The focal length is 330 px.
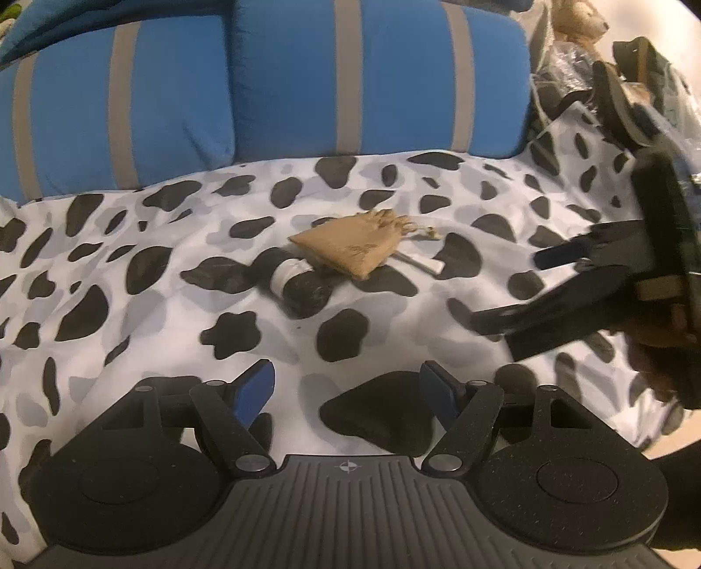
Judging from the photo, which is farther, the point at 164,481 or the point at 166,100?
the point at 166,100

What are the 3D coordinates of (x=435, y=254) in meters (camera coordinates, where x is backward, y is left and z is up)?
(-0.389, -0.107, 0.046)

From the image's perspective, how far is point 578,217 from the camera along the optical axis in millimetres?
463

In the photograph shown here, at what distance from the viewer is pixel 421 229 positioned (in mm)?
416

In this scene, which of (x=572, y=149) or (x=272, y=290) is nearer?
(x=272, y=290)

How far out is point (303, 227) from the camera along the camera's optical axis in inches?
16.45

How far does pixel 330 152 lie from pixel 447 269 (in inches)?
12.01

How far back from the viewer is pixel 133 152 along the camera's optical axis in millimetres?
414

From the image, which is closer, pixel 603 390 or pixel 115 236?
pixel 603 390

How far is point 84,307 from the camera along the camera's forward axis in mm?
291

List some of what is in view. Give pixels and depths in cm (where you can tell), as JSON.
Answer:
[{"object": "cow-print cover", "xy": [395, 201]}, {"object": "white strip", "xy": [421, 264], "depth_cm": 36.8}, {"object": "tan drawstring pouch", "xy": [351, 247], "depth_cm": 32.3}, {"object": "white band", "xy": [281, 275]}]

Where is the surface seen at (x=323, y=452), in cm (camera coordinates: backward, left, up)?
(-22.4, 1.9, -12.0)

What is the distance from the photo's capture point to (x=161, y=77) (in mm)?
374

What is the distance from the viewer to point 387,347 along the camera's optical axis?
11.56 inches

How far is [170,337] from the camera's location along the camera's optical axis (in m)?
0.275

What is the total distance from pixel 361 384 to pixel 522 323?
0.142 meters

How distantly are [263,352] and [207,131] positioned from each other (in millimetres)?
391

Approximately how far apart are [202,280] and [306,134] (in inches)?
12.45
